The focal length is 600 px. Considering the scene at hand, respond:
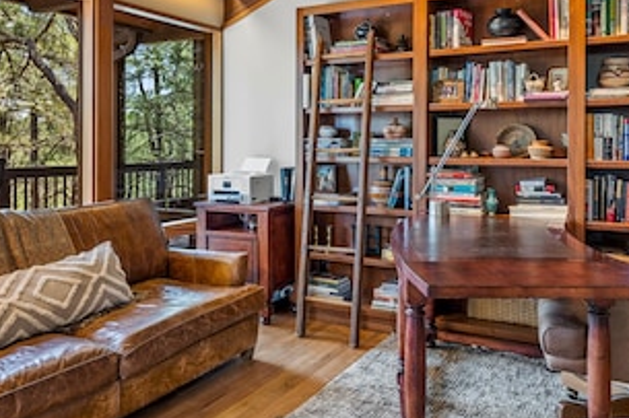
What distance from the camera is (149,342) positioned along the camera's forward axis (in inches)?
98.4

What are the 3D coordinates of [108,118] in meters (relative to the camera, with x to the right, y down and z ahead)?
(-1.33, -0.59, 3.73)

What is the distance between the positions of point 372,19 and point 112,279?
245cm

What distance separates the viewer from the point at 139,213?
3.42m

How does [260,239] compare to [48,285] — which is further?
[260,239]

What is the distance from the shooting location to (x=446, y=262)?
217 cm

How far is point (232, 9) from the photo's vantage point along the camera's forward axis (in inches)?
183

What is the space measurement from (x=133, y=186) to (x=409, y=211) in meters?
2.12

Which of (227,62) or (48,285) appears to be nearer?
(48,285)

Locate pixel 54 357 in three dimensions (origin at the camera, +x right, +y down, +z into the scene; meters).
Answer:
(-0.94, 0.53, 2.18)

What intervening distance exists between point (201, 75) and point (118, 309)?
2.46m

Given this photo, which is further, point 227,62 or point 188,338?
point 227,62

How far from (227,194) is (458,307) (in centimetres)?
167

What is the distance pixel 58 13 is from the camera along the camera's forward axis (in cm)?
401

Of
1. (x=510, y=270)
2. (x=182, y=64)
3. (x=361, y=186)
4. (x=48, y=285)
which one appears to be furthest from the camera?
(x=182, y=64)

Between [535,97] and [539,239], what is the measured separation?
105 cm

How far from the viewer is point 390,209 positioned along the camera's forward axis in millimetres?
3865

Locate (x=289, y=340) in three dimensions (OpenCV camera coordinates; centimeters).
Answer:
(-16, 77, 370)

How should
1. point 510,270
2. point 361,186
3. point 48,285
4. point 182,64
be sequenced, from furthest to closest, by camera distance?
1. point 182,64
2. point 361,186
3. point 48,285
4. point 510,270

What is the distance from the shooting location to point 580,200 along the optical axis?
3329 mm

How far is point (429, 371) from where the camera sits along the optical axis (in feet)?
10.4

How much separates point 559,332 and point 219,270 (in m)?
1.73

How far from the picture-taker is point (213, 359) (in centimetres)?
295
